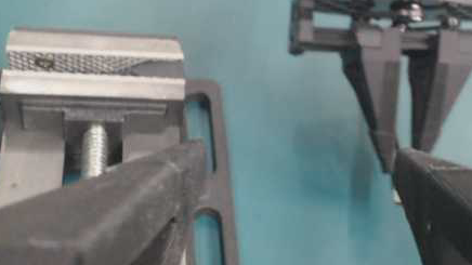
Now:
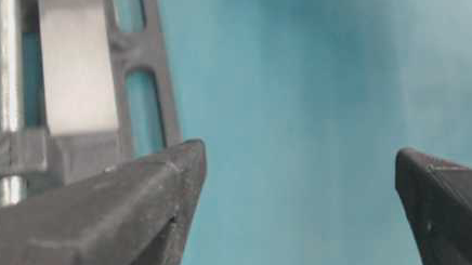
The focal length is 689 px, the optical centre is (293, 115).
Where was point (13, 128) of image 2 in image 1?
out of view
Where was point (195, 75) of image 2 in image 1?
[258, 219]
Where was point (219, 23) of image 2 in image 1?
[282, 169]
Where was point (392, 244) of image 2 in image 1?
out of view
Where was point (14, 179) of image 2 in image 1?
out of view
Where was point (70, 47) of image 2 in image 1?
hidden
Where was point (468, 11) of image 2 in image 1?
out of view
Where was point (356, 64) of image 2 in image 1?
hidden
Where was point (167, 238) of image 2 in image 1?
on the gripper
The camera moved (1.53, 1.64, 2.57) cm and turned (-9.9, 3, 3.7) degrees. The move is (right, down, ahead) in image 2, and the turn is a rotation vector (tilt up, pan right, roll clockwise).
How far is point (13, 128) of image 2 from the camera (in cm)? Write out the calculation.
Match in image 1: out of view, so can't triangulate
Depth by eye ≈ 31.0 cm
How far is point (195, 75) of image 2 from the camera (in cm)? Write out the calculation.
Match in image 1: (258, 219)
Lens distortion: small
Corrected for the turn = (258, 219) rotated by (9.9, -3, -3.7) degrees = (225, 103)
Parallax in x = 225 - 195 = 30 px
Pixels from centre = 225 - 293 = -68 px
Depth = (focal length · move right - pixels from centre · move ahead) / parallax = (689 · 1.53 - (-68) · 2.57) / 30 = (1054.17 - (-174.76)) / 30 = 1228.93 / 30 = 41.0 cm
